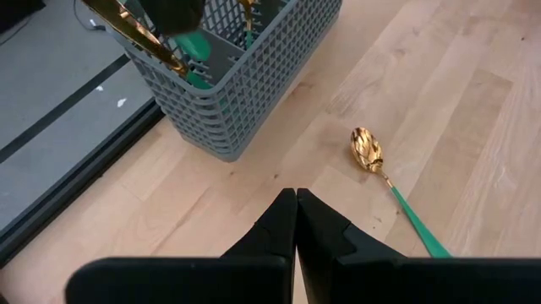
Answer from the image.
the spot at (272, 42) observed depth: 26.3 cm
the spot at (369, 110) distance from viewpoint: 35.8 cm
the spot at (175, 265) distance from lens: 3.4 cm
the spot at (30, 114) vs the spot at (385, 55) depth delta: 99.0 cm
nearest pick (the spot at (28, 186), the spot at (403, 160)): The spot at (403, 160)
